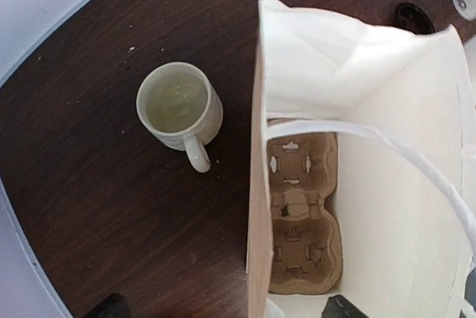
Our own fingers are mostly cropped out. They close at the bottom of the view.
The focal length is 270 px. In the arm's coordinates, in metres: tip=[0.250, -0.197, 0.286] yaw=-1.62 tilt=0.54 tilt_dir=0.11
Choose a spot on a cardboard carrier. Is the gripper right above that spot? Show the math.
Cardboard carrier: pixel (302, 212)
Where the gripper would land: (245, 231)
Gap right in the image: about 0.070 m
Gap up in the image: about 0.026 m
Image right, in the arm's axes = (cos(yaw), sin(yaw)) = (cos(-1.62), sin(-1.62)) = (-0.049, -0.999)
Image up, in the arm's axes = (-sin(yaw), cos(yaw)) = (0.999, -0.049)
Move = gap right * image right + gap up * image up = 0.070 * (-0.049, -0.999) + 0.026 * (0.999, -0.049) = (0.023, -0.071) m
Goal = tip + move = (0.250, -0.197) + (0.023, -0.071) = (0.273, -0.268) m
Distance to move = sqrt(0.023^2 + (-0.071)^2) = 0.075 m
Lined up (within 0.02 m)? 0.075 >= 0.02, so no
